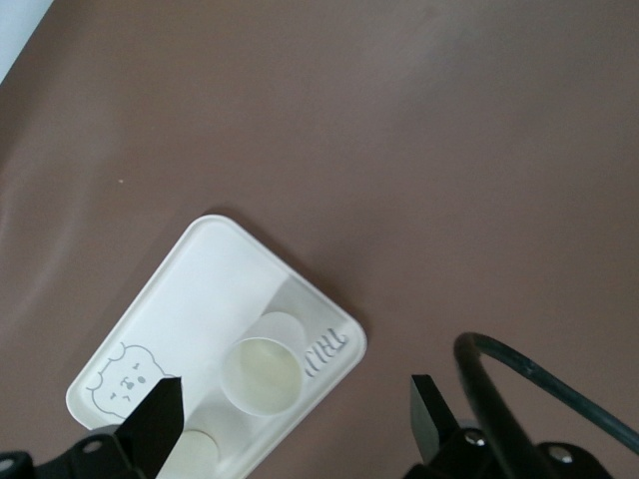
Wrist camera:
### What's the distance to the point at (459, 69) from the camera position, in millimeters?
343 mm

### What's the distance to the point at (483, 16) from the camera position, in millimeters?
332 mm

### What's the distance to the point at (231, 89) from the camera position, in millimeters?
363 mm

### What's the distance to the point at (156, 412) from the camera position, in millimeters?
126 mm

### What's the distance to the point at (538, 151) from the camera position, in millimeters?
352 mm

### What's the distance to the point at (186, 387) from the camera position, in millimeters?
432 mm

